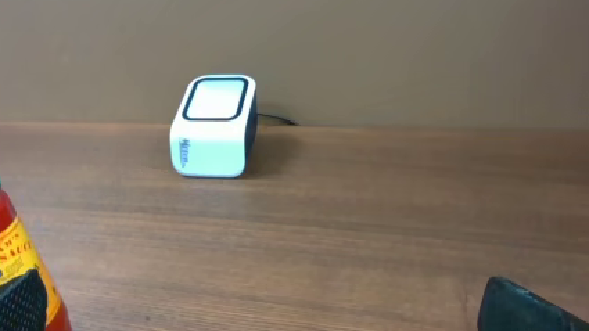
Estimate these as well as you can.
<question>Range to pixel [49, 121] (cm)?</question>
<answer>71.0 centimetres.</answer>
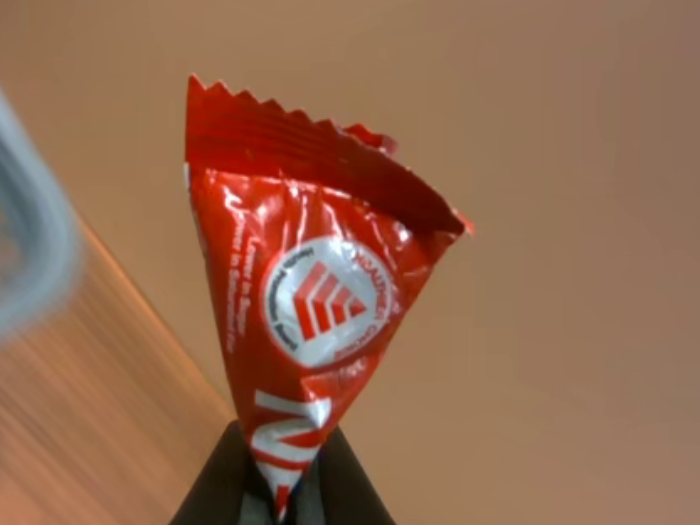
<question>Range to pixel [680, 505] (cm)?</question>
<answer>64.5 centimetres.</answer>
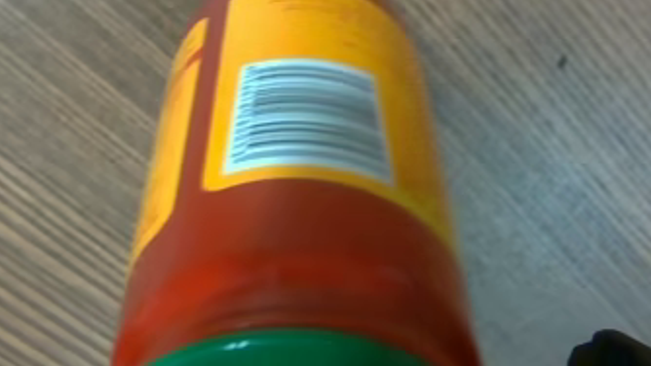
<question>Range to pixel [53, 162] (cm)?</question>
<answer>20.6 centimetres.</answer>
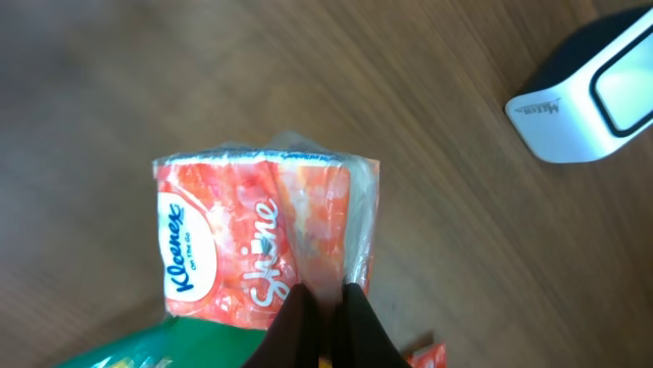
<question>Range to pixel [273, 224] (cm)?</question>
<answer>9.5 centimetres.</answer>
